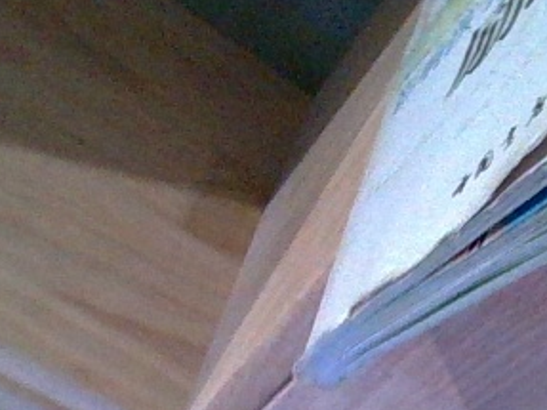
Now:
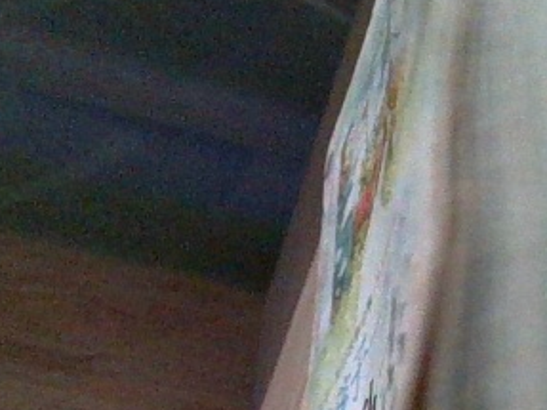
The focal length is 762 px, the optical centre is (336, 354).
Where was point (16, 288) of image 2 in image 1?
out of view
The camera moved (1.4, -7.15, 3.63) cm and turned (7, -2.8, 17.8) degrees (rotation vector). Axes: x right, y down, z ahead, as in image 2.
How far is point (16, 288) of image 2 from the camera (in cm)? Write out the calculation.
Same point in image 1: out of view, so can't triangulate
Depth by eye ~ 45.6 cm
